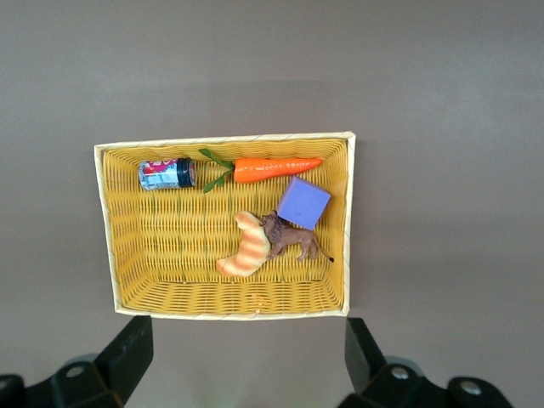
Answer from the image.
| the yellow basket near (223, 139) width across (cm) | 37.9 |
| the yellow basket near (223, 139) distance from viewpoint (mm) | 480 |
